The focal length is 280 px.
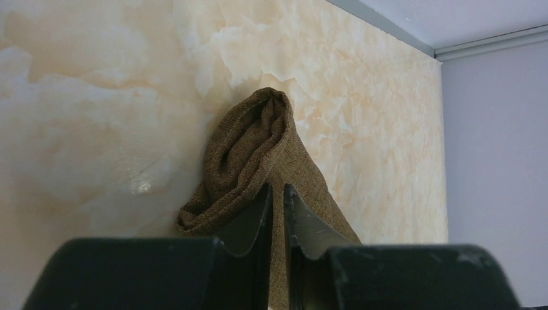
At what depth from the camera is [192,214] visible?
0.125m

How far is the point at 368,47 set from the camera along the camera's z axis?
30.2cm

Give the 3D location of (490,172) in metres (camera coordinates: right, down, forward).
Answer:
(0.525, 0.044, 0.686)

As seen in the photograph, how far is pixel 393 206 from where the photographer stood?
367 millimetres

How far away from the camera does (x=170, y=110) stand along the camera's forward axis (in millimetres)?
122

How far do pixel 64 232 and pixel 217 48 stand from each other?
103 millimetres

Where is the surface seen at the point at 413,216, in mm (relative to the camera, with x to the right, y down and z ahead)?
(214, 97, 442)

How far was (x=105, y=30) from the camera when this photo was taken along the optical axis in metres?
0.102

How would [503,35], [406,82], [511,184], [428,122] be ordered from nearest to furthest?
[406,82], [428,122], [503,35], [511,184]

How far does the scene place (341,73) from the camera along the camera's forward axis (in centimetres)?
25.0

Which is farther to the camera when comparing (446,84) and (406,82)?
(446,84)

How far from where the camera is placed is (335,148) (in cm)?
24.0

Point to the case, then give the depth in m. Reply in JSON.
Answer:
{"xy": [249, 145], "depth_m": 0.138}

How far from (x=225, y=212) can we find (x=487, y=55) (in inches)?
30.80

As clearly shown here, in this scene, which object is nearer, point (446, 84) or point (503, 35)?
point (503, 35)

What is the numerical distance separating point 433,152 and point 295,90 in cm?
49.4

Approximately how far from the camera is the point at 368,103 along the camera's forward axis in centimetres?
29.9

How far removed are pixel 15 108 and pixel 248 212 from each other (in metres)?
0.079
